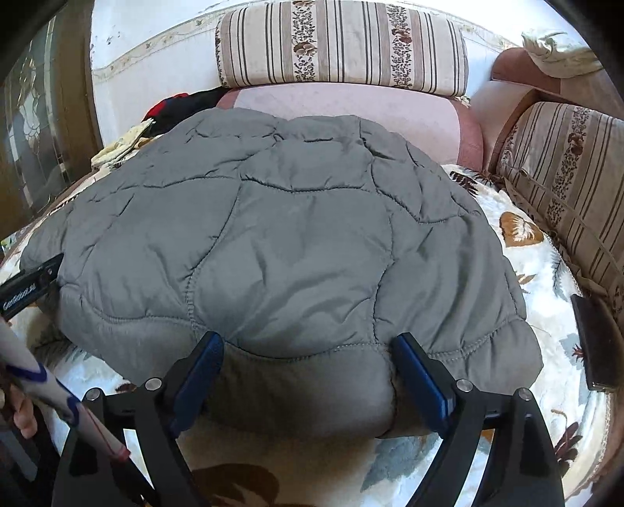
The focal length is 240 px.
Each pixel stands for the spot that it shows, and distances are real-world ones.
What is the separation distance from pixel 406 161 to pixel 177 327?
0.22 m

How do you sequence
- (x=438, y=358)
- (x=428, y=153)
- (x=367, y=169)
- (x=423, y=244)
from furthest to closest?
(x=428, y=153)
(x=367, y=169)
(x=423, y=244)
(x=438, y=358)

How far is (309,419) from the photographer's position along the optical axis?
3.57 inches

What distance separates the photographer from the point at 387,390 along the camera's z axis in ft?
0.30

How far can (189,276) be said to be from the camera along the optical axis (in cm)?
10.8

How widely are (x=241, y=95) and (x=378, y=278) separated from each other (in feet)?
2.33

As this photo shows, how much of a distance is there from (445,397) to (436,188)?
170mm

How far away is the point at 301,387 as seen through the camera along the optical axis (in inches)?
3.67

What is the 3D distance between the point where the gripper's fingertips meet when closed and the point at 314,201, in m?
0.08

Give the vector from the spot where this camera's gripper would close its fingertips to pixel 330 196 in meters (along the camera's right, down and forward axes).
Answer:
(0.013, -0.081, 0.010)

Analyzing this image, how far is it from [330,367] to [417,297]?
54 mm

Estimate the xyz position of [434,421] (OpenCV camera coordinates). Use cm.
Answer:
(4.2, 5.1, 6.0)

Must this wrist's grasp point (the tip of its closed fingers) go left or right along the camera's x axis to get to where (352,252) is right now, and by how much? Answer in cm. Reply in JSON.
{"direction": "right", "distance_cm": 2.1}

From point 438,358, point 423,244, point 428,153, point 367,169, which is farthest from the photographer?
point 428,153

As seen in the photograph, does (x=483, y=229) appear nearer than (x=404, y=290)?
No

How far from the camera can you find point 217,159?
0.544 feet

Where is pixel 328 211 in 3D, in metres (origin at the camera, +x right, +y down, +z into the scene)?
(0.011, -0.033, 0.132)

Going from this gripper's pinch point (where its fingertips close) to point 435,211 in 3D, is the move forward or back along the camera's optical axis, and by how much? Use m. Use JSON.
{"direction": "forward", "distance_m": 0.022}

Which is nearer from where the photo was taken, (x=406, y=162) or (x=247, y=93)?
(x=406, y=162)

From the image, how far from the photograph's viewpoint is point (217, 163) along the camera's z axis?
162 mm

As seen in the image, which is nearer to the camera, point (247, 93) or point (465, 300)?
point (465, 300)

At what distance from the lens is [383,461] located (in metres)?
0.11

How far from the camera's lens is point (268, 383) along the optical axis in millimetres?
95

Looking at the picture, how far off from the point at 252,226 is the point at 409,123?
0.59 m

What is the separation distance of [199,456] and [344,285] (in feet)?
0.39

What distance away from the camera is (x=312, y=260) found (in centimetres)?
11.4

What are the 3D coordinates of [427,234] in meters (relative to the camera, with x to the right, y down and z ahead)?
(0.075, -0.022, 0.136)
